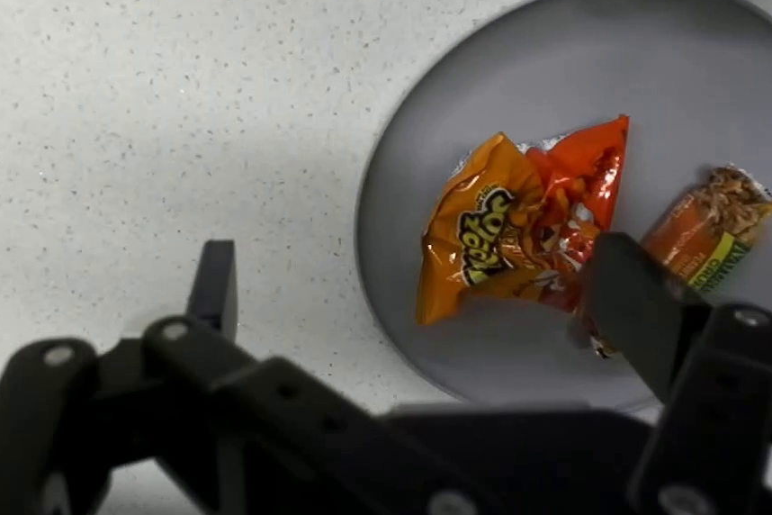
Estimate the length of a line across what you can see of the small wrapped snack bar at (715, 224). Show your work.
Actual size ≈ 4.6 cm
Endpoints: (682, 194), (746, 252)
Size in the image = √((746 - 682)² + (252 - 194)²) = 86 px
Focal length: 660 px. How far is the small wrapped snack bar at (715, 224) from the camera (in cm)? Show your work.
Depth = focal length × actual size / size in the image = 660 × 4.6 / 86 = 35.3 cm
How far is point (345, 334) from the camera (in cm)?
40.1
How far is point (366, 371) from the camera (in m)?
0.41
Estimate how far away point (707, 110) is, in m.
0.35
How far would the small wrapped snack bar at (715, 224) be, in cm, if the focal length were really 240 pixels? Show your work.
Depth = focal length × actual size / size in the image = 240 × 4.6 / 86 = 12.8 cm
